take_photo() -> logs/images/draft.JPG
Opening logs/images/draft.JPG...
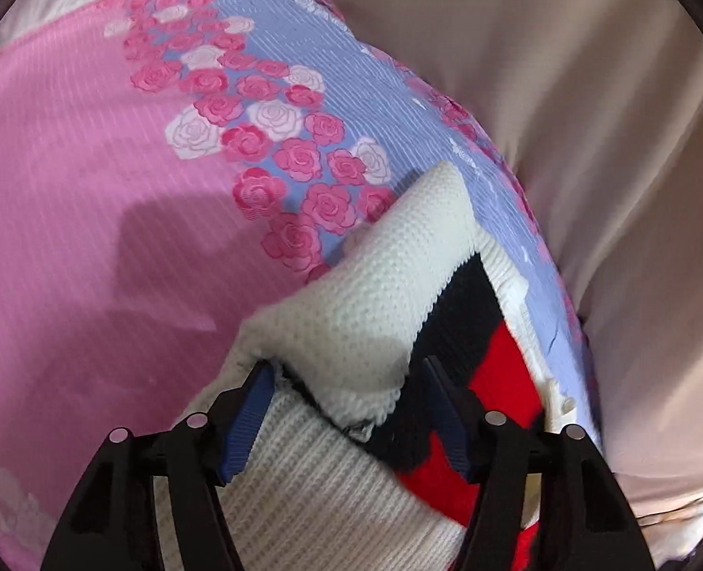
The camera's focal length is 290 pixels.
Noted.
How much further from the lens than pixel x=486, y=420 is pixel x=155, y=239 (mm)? 50
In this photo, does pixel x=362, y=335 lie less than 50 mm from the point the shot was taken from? No
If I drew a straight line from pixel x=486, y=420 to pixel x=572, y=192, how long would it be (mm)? 391
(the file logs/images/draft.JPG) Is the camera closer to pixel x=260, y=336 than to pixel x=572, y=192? Yes
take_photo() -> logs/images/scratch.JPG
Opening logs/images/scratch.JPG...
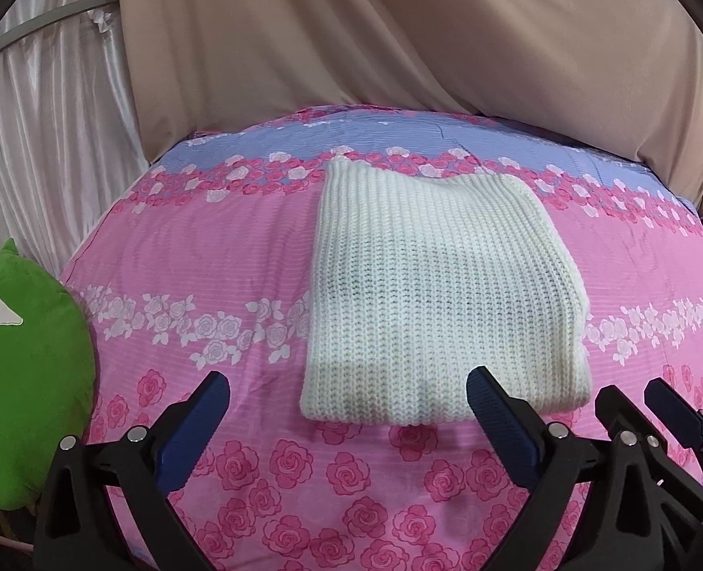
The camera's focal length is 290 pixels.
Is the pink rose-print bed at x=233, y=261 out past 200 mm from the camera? Yes
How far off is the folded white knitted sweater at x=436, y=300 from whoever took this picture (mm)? 184
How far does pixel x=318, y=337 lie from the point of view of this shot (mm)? 187
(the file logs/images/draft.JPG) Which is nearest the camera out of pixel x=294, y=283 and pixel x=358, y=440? pixel x=358, y=440
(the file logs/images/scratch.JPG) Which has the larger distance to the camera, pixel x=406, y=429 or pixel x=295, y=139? pixel x=295, y=139
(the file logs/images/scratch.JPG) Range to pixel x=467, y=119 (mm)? 544
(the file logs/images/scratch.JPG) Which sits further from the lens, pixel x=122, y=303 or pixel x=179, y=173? pixel x=179, y=173
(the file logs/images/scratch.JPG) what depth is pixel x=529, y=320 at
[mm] 171
